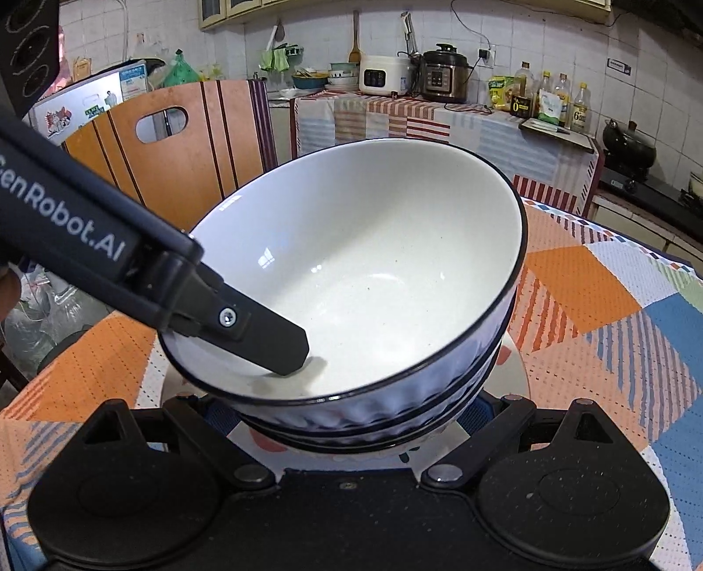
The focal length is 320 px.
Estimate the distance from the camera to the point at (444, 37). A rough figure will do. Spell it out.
one hundred eleven centimetres
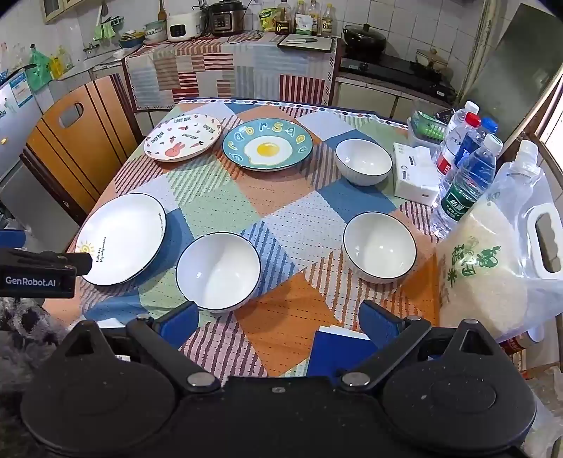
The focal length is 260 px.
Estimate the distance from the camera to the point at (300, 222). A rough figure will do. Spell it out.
forty-six centimetres
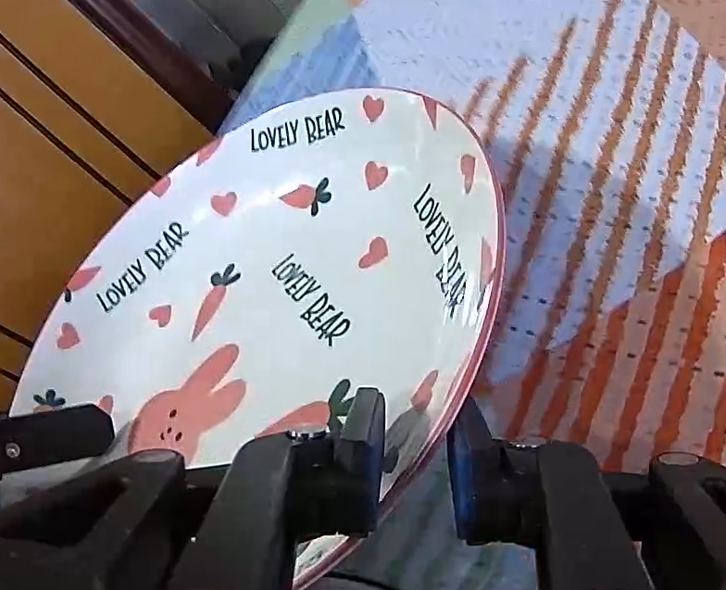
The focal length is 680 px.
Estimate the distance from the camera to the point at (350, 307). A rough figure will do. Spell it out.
nineteen centimetres
